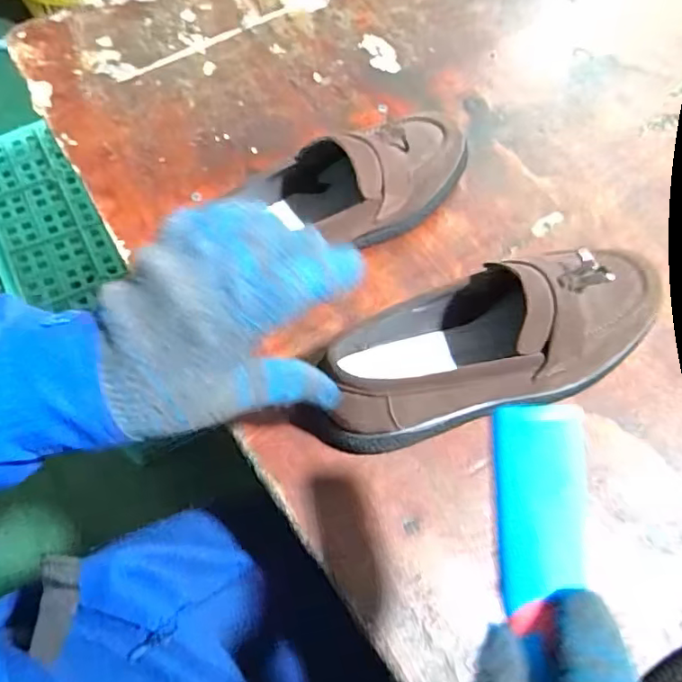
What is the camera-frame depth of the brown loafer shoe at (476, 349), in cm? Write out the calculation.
Opposite edges: (296, 412), (661, 303)
True span parallel to the image plane: about 24.7 cm
Span in the image = sqrt((661 - 296)^2 + (412 - 303)^2) = 381 px
Focal length: about 570 px
Distance = focal length * true span / span in the image = 570 * 24.7 / 381 = 37.0 cm
